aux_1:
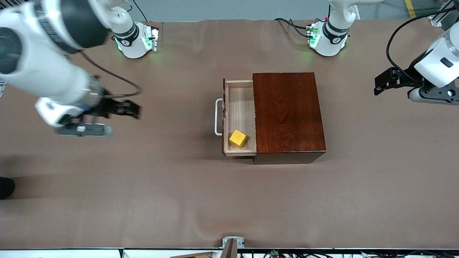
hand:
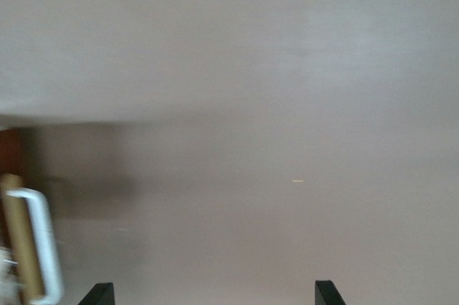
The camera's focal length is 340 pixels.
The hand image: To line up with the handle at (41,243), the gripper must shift left.
